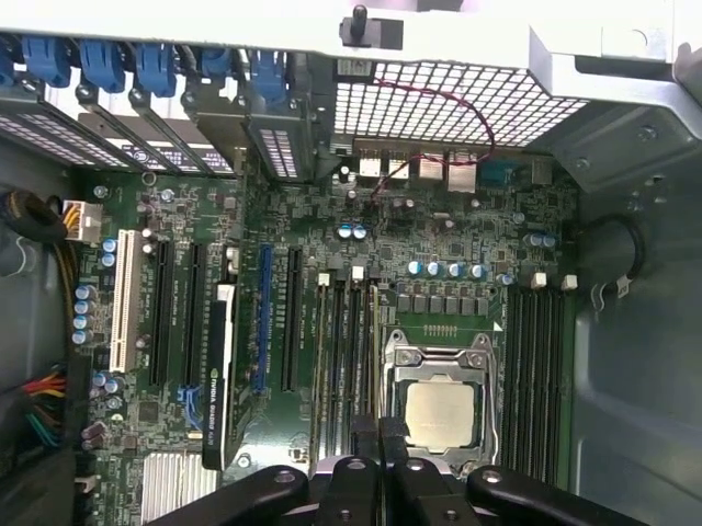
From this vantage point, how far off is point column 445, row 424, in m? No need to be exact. 0.27
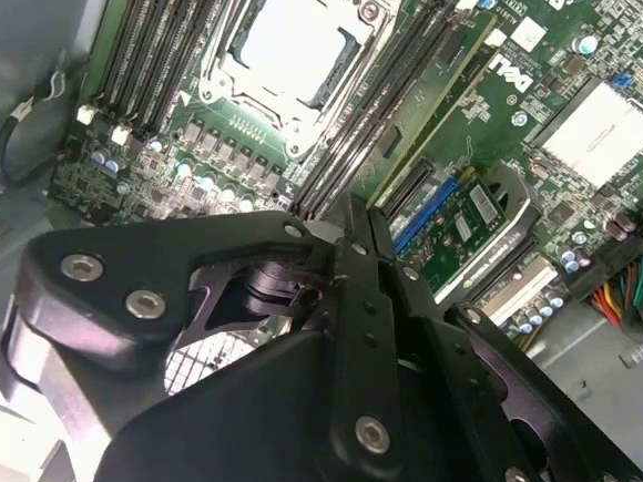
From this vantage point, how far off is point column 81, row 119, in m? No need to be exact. 0.24
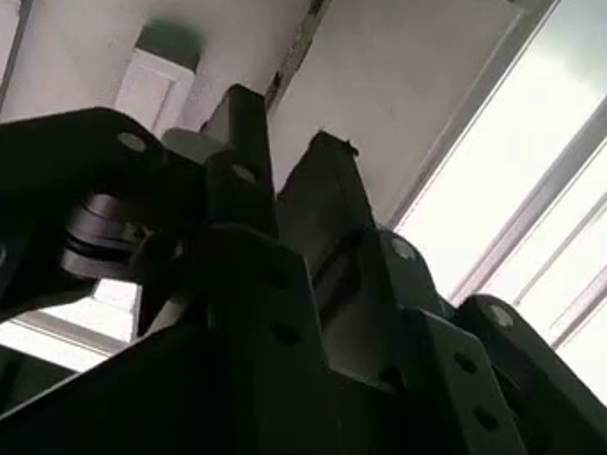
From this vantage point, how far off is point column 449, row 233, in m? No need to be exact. 0.24
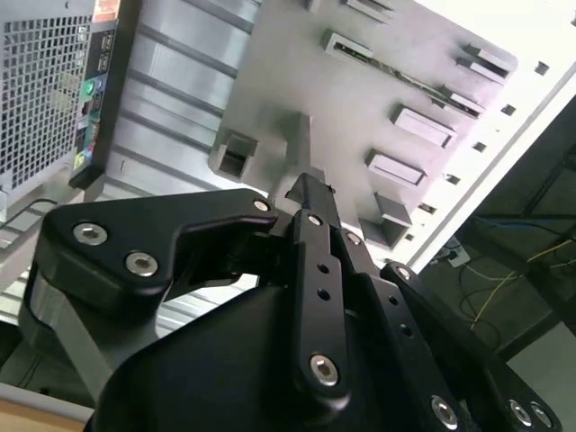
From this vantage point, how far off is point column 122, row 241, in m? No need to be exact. 0.08
